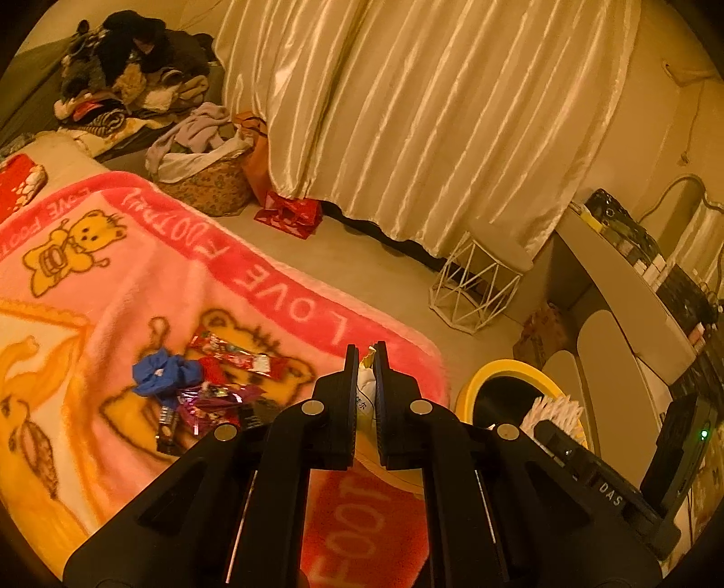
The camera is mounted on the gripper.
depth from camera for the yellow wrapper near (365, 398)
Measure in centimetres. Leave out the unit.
10.3
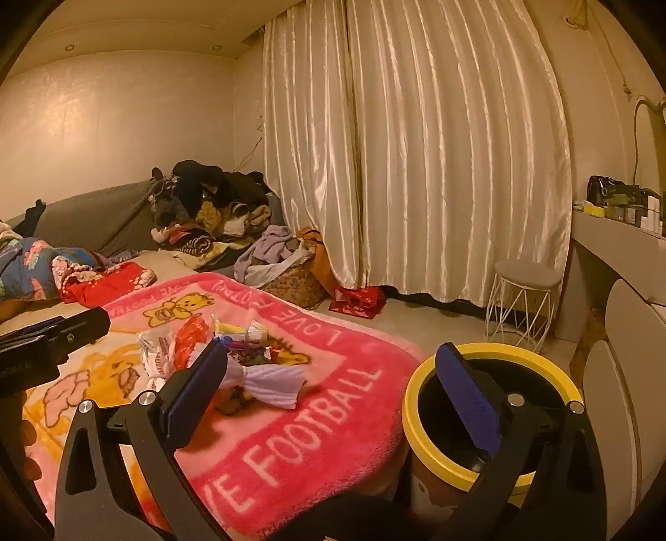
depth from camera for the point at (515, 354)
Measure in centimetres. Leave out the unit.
32.6
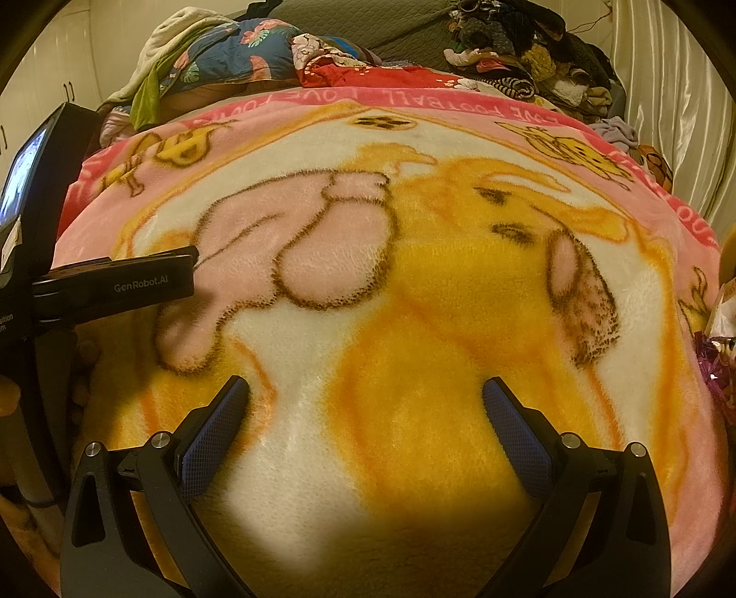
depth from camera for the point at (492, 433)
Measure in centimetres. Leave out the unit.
7.8
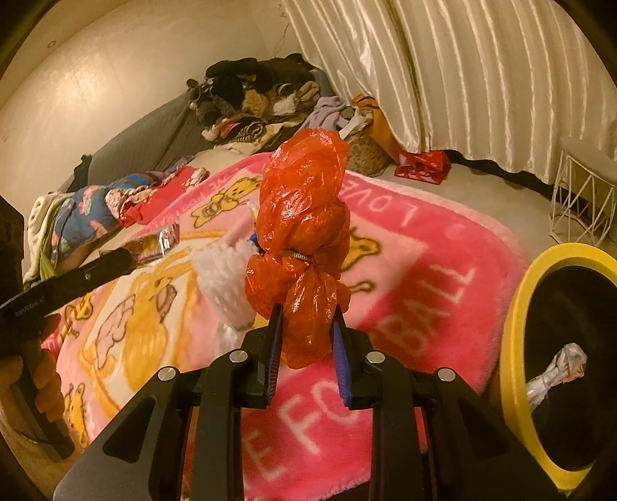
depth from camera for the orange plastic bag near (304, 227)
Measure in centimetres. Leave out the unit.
11.1
